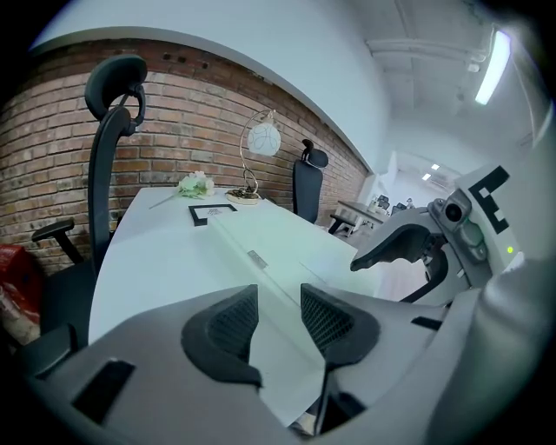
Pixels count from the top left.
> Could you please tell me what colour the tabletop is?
The tabletop is white.
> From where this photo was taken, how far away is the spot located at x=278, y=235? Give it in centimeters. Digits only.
26.2
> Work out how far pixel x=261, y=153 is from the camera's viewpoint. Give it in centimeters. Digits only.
47.0
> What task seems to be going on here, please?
A robot working at a table
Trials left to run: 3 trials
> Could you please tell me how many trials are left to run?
There are 3 trials left to run.
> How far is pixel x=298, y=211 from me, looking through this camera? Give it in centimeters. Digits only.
87.1
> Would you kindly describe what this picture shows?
A wide-angle view past dark gripper fingers shows a white table with flowers, a lamp-like object and a black frame on it, with office chairs, a brick wall and another robot arm nearby.
